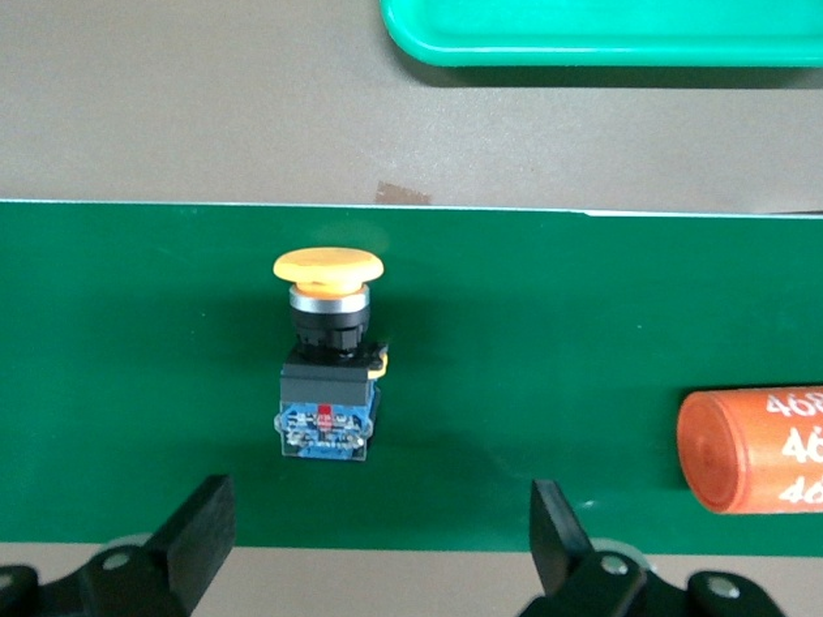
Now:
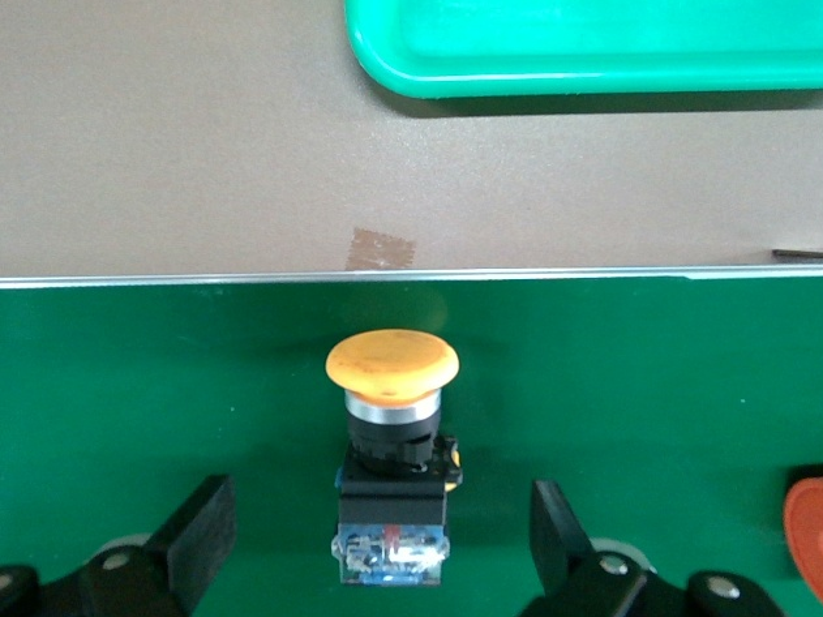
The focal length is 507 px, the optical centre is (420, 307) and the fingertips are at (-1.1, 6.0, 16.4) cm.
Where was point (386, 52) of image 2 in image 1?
[412, 25]
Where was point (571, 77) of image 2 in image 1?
[573, 52]
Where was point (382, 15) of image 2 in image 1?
out of view
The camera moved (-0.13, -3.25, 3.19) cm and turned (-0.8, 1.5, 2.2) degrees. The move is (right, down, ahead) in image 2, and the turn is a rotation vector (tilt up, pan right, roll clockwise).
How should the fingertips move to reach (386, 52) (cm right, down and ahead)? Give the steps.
Same point in image 1: (412, 25)
Lens distortion: small
Without the rotation = (412, 25) rotated by (0.8, -1.5, -2.2) degrees = (388, 16)
Shift in y = 16 - 52 = -36 px
Pixels from centre = 16 - 307 = -291 px
Depth = (focal length * move down - pixels from centre * move ahead) / shift = (507 * (-3.25) - (-291) * 3.19) / (-36) = (-1647.75 - (-928.29)) / (-36) = -719.46 / (-36) = 20.0 cm
Right of the camera = (x - centre x) * depth / focal length = (386 - 420) * 20.0 / 507 = -1.3 cm
Down from the camera = (y - centre y) * depth / focal length = (52 - 307) * 20.0 / 507 = -10.1 cm
Offset = (right, down, depth) - fingertips = (-1.3, -10.1, 20.0) - (-1.1, 6.0, 16.4) = (-0.2, -16.1, 3.6) cm
Between the fingers? no
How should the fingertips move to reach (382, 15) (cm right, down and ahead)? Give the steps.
Same point in image 1: out of view, so can't triangulate
Depth by eye ≈ 20.1 cm
Right of the camera = (x - centre x) * depth / focal length = (382 - 420) * 20.1 / 507 = -1.5 cm
Down from the camera = (y - centre y) * depth / focal length = (15 - 307) * 20.1 / 507 = -11.6 cm
Offset = (right, down, depth) - fingertips = (-1.5, -11.6, 20.1) - (-1.1, 6.0, 16.4) = (-0.4, -17.6, 3.7) cm
Between the fingers? no
